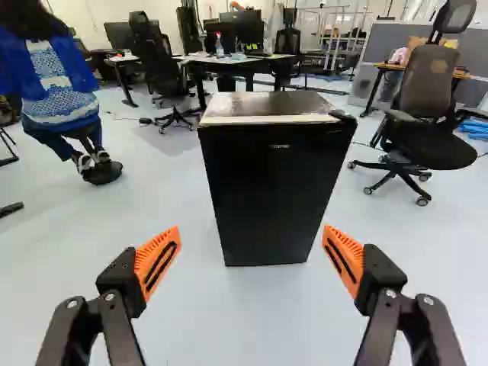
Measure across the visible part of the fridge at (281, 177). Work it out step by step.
Physical size: about 45.2 cm
Opposite edges: (207, 179), (337, 177)
Size in pixels = sqrt((337 - 207)^2 + (179 - 177)^2) = 130 px
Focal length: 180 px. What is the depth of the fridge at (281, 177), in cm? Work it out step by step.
Depth = focal length * physical size / size in pixels = 180 * 45.2 / 130 = 62.6 cm
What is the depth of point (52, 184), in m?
1.62
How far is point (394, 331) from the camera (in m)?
0.09
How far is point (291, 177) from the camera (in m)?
0.63
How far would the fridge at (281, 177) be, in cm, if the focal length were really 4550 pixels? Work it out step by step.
Depth = focal length * physical size / size in pixels = 4550 * 45.2 / 130 = 1582.0 cm
